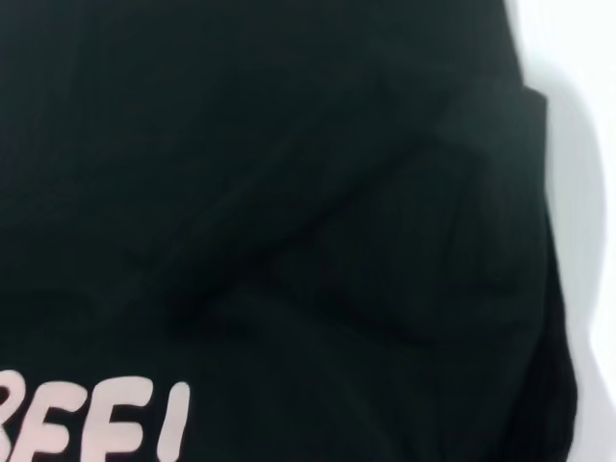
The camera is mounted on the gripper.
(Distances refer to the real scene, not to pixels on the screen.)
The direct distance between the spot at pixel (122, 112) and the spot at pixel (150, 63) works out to 0.032 meters.
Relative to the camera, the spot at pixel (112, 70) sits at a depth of 0.333 meters.
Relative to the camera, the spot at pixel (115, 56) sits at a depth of 0.332 meters.
